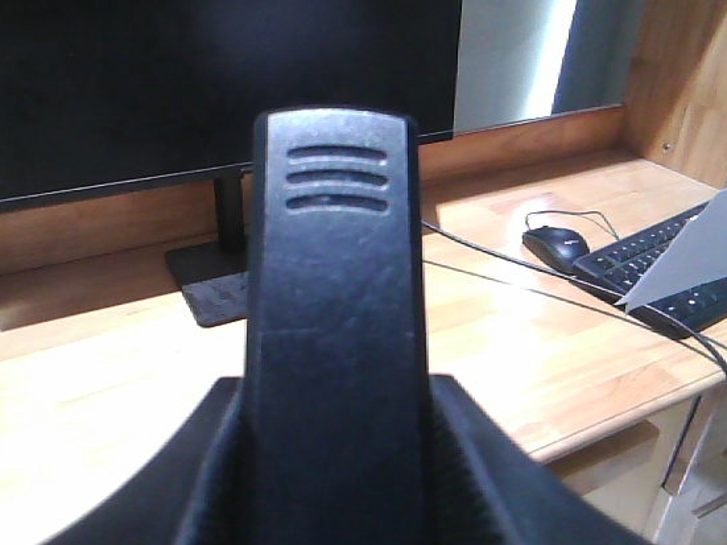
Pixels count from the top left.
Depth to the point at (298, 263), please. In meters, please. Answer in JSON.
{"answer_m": 0.11}

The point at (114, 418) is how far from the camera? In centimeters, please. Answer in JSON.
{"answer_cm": 58}

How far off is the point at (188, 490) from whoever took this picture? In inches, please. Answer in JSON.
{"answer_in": 3}

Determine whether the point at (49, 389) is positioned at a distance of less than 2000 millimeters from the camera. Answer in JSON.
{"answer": true}

